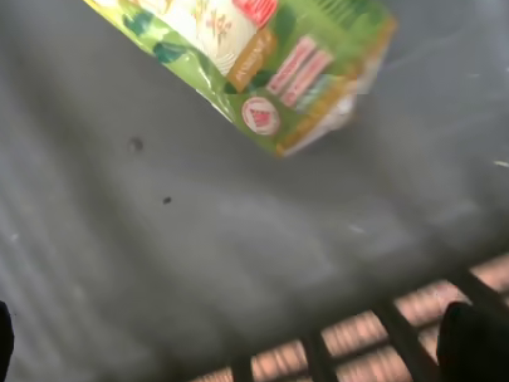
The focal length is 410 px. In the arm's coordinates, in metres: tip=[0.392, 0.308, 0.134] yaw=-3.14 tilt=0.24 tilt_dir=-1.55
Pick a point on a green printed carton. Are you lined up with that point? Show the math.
Green printed carton: at (235, 43)
Where the gripper would land: (216, 204)
Offset right in the image ≈ 0.006 m
Offset up in the image ≈ 0.070 m
Image right, in the arm's axes = (cos(yaw), sin(yaw)) = (cos(-3.14), sin(-3.14)) = (-1.000, -0.002)
Image up, in the arm's axes = (-sin(yaw), cos(yaw)) = (0.002, -1.000)
Move = offset right · image right + offset up · image up = 0.006 · (-1.000, -0.002) + 0.070 · (0.002, -1.000) = (-0.006, -0.070) m
Goal = tip + move = (0.392, 0.308) + (-0.006, -0.070) = (0.386, 0.238) m
Distance to move = √((-0.006)² + (-0.070)²) = 0.070 m
Lined up (within 0.02 m)? 0.070 ≥ 0.02, so no
